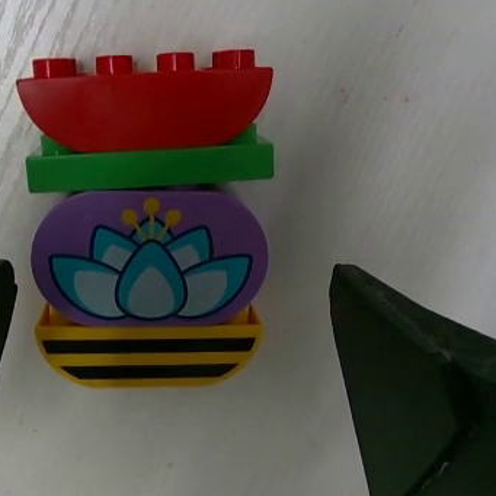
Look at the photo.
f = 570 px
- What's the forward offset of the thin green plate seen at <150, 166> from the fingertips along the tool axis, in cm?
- ~2.0 cm
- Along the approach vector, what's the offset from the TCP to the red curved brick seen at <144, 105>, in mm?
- ~29 mm
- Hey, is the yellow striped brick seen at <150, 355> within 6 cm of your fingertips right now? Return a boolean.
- true
